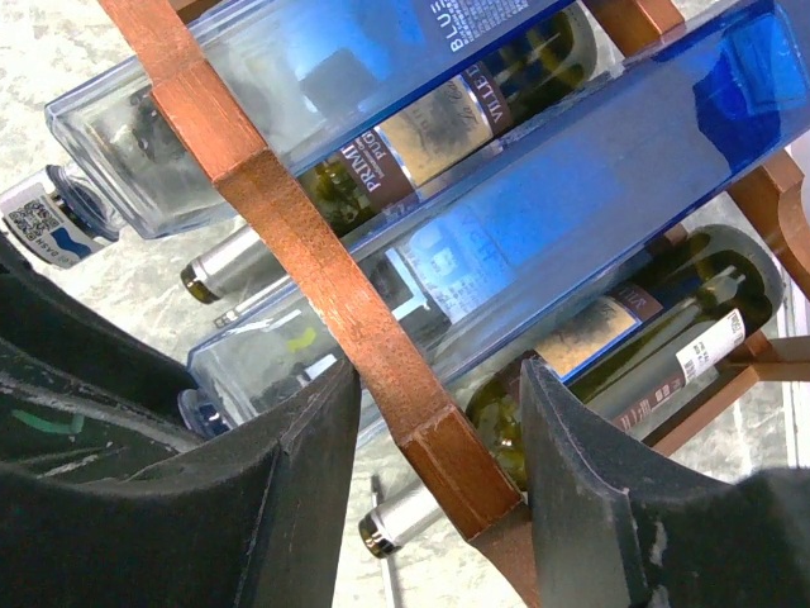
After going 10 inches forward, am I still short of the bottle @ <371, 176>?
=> no
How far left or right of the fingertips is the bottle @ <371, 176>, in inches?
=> left: 1.7
